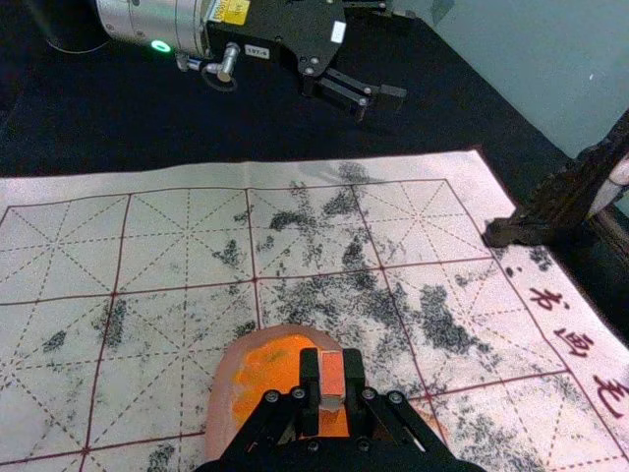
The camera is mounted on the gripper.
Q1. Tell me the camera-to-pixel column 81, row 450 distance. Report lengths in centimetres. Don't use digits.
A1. twenty centimetres

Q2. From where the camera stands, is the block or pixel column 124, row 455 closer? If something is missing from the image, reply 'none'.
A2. the block

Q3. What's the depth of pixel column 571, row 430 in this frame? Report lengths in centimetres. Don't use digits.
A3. twenty-three centimetres

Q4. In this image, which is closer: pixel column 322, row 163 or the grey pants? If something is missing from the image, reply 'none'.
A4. none

